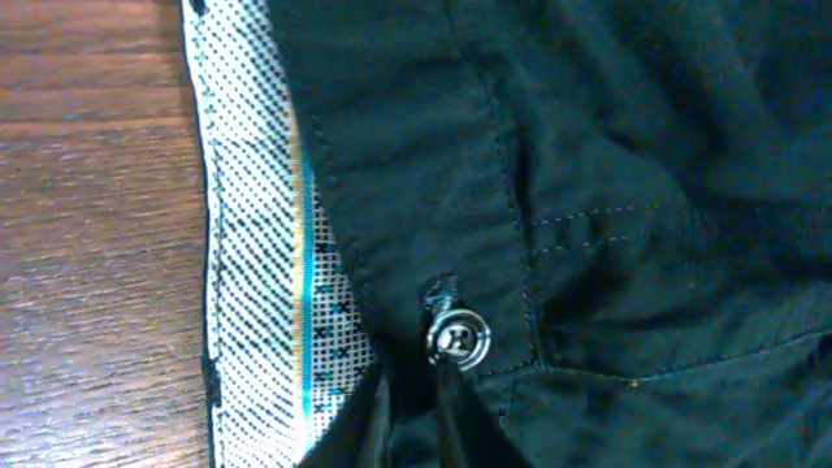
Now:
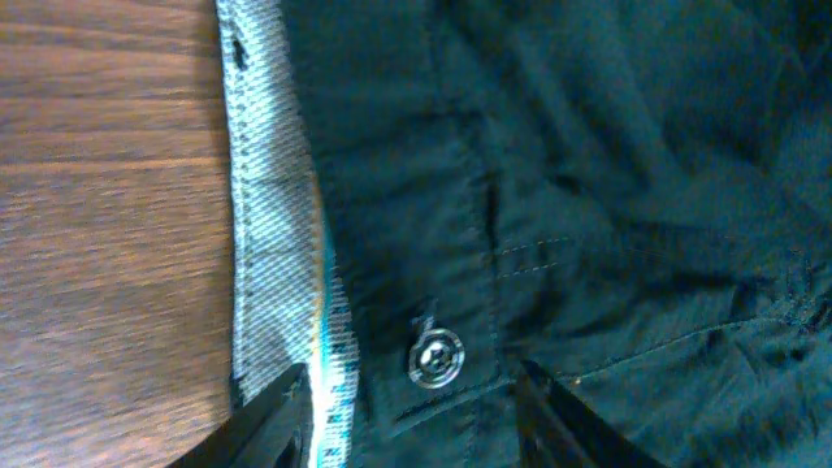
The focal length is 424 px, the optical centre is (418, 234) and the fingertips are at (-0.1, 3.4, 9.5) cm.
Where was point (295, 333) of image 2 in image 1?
[273, 313]
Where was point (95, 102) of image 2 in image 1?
[51, 57]
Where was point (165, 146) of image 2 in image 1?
[129, 105]
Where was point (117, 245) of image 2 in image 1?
[83, 212]
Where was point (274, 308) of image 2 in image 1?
[248, 285]
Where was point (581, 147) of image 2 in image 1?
[635, 96]
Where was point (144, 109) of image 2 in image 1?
[105, 65]
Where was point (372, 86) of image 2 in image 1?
[367, 29]
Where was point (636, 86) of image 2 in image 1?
[721, 14]
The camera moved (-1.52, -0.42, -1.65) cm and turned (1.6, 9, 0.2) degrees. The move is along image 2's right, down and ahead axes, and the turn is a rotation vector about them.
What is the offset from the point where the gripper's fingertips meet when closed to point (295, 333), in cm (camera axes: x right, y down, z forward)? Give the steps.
Same point in image 1: (273, 313)
Lens distortion: small
Without the rotation = (273, 313) rotated by (-1.6, -9, -0.2) degrees = (193, 332)
Parallax in x = 193 − 295 = -102 px
Pixels from centre = 193 − 418 = -225 px
Depth = (focal length × move right − pixels from centre × move ahead) / parallax = (424 × (-1.52) − (-225) × (-1.65)) / (-102) = (-644.48 − 371.25) / (-102) = -1015.73 / (-102) = 10.0 cm
Right of the camera = (x − centre x) × depth / focal length = (295 − 418) × 10.0 / 424 = -2.9 cm
Down from the camera = (y − centre y) × depth / focal length = (333 − 234) × 10.0 / 424 = 2.3 cm
From the fingertips = (right, down, depth) − fingertips = (-2.9, 2.3, 10.0) − (-0.1, 3.4, 9.5) = (-2.8, -1.1, 0.5) cm
Between the fingers? maybe
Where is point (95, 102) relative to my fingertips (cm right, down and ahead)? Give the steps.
Same point in image 1: (51, 57)
Lens distortion: small
Without the rotation = (51, 57) rotated by (-1.6, -9, -0.2) degrees = (-80, 43)
Parallax in x = -80 − 95 = -175 px
Pixels from centre = -80 − 418 = -498 px
Depth = (focal length × move right − pixels from centre × move ahead) / parallax = (424 × (-1.52) − (-498) × (-1.65)) / (-175) = (-644.48 − 821.7) / (-175) = -1466.18 / (-175) = 8.4 cm
Right of the camera = (x − centre x) × depth / focal length = (95 − 418) × 8.4 / 424 = -6.4 cm
Down from the camera = (y − centre y) × depth / focal length = (102 − 234) × 8.4 / 424 = -2.6 cm
From the fingertips = (right, down, depth) − fingertips = (-6.4, -2.6, 8.4) − (-0.1, 3.4, 9.5) = (-6.3, -6.0, -1.1) cm
Between the fingers? no
